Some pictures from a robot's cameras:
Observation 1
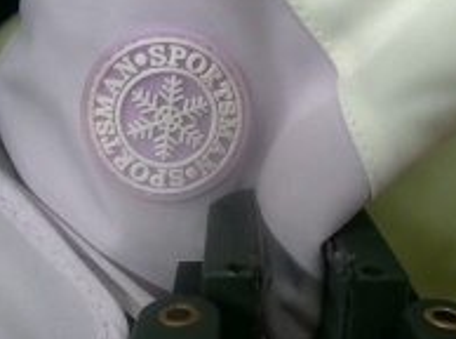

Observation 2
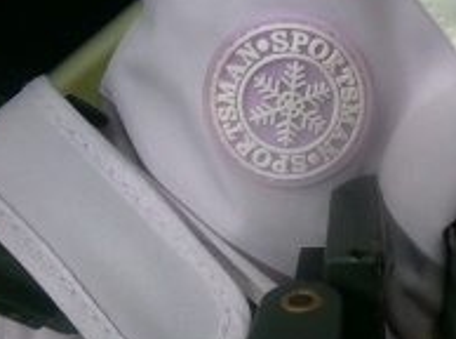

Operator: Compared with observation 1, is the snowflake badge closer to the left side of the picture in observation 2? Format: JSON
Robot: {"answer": "no"}
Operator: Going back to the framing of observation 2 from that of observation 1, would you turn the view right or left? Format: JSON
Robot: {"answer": "left"}
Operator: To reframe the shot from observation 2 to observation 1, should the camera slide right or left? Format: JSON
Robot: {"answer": "right"}
